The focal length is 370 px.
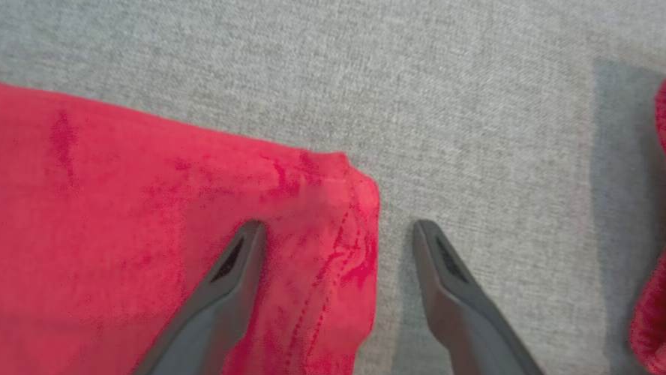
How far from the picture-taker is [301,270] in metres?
0.10

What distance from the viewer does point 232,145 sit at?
0.332ft

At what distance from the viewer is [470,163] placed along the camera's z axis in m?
0.11

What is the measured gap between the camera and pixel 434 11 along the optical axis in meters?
0.12

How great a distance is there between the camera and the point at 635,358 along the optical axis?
10.4cm

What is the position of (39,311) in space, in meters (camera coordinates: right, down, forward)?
(-0.072, 0.030, 0.088)

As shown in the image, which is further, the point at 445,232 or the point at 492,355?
the point at 445,232

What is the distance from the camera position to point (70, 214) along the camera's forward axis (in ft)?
0.30

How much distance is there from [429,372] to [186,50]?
4.31 inches

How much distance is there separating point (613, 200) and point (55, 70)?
0.16m

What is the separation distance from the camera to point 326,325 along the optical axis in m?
0.10

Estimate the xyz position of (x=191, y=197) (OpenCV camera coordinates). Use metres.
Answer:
(-0.037, 0.003, 0.098)

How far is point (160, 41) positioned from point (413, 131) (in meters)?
0.07

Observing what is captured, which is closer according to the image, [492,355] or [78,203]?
[492,355]

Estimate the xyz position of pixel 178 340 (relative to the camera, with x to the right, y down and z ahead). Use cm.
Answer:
(-2.8, 2.8, 6.7)

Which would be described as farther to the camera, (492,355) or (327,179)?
(327,179)

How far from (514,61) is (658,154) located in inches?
2.16

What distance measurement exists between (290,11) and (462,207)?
75mm

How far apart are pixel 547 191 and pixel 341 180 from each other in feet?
0.20

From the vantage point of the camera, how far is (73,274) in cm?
9.0

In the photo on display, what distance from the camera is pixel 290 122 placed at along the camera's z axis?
0.10m
